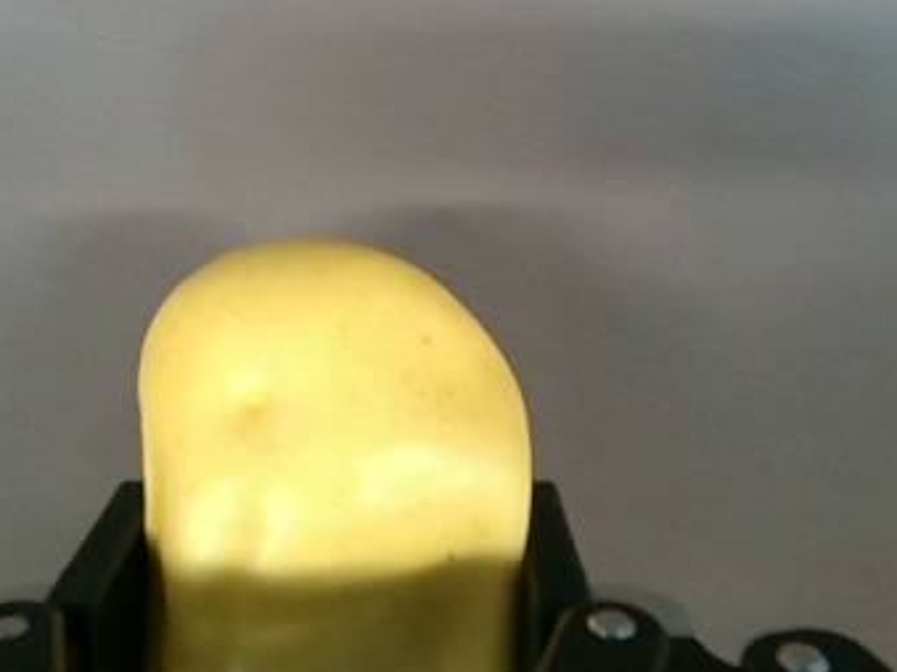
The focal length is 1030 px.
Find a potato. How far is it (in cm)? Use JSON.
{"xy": [332, 416], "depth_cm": 12.7}
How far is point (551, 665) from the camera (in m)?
0.107
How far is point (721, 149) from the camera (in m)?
0.198
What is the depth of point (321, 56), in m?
0.191
